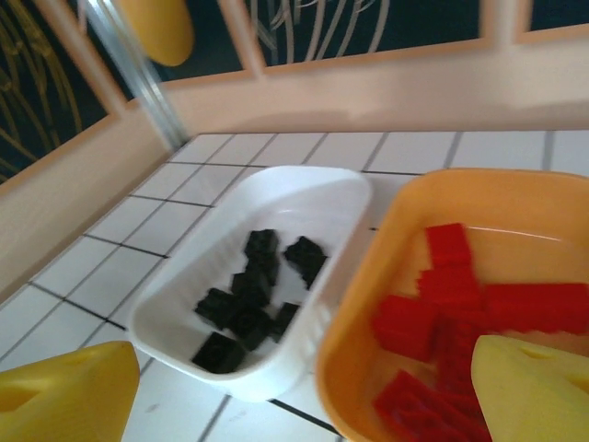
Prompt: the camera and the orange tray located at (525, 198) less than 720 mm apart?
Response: yes

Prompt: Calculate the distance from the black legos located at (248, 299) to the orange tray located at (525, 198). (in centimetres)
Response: 25.8 cm

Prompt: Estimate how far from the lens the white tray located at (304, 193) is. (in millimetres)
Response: 420 mm

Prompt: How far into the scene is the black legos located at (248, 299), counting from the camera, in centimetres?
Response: 34.0 cm

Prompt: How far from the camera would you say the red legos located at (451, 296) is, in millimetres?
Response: 267 mm

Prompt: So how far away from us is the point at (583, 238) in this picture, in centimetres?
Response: 28.3 cm

